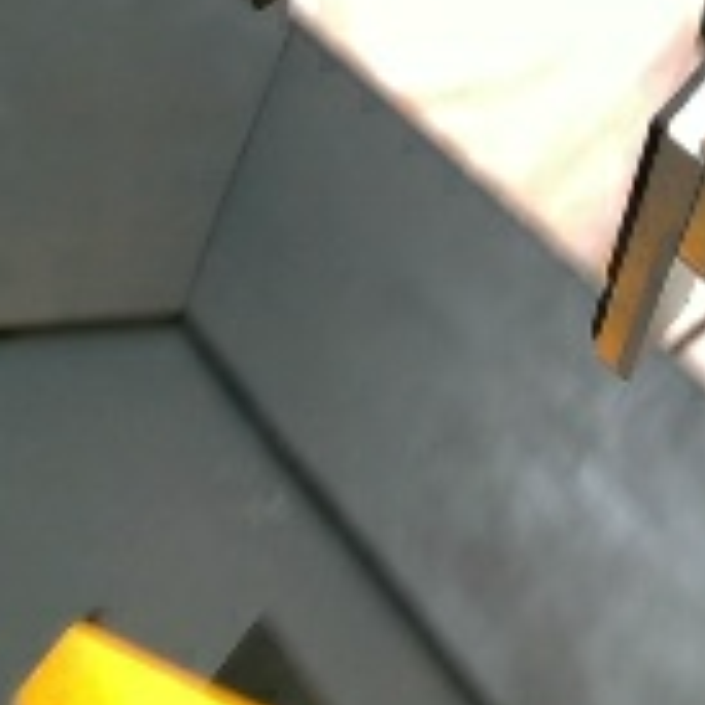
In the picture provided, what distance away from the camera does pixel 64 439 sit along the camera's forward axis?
16.74 inches

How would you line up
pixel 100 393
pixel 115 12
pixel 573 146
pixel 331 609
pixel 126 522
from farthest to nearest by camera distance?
1. pixel 573 146
2. pixel 115 12
3. pixel 100 393
4. pixel 331 609
5. pixel 126 522

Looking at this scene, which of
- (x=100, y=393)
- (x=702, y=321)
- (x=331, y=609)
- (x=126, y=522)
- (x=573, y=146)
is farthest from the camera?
(x=573, y=146)

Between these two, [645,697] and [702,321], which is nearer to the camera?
[645,697]

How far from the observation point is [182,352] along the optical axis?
536 mm

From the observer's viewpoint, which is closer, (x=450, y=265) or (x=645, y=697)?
(x=645, y=697)

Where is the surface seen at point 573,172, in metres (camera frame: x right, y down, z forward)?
(0.174, -0.107, 0.623)

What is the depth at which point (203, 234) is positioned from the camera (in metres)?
0.567

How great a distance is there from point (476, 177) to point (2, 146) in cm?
30.7

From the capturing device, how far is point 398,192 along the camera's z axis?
56.7cm

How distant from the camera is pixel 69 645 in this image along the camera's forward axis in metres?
0.198

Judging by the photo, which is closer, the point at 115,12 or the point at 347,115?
the point at 115,12

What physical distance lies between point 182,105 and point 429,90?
22.7cm

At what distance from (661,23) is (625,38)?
28 millimetres

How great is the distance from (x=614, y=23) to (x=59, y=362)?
0.437 meters

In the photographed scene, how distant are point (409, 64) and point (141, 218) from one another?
0.280m

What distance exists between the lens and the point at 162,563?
39.9 centimetres

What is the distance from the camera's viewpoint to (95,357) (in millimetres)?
485

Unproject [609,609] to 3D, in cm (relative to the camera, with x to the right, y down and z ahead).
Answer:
(14.0, 10.4, 43.8)

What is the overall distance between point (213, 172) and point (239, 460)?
17.5cm

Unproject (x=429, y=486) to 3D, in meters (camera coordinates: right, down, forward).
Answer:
(0.046, 0.058, 0.479)

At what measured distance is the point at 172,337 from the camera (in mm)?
542

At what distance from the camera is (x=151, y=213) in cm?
53.3
